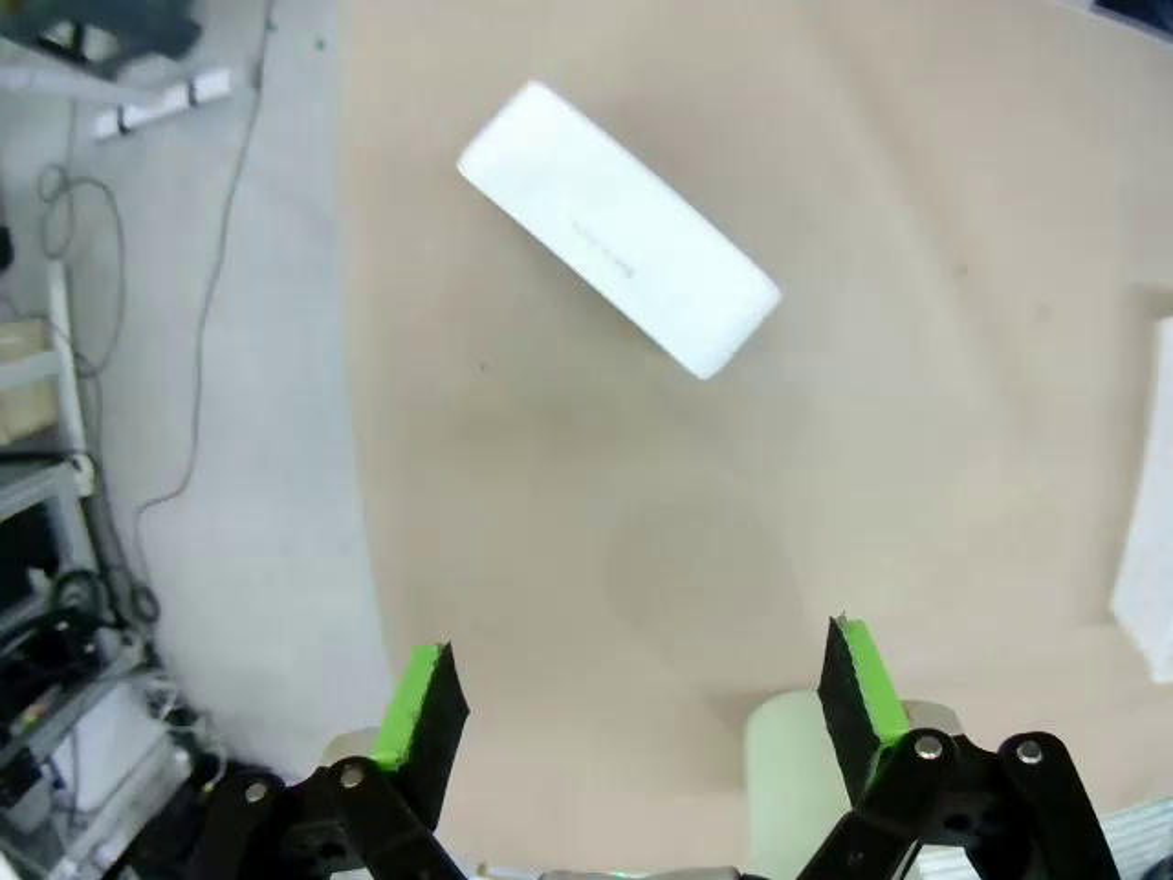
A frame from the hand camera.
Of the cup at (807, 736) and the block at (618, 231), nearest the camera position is the block.
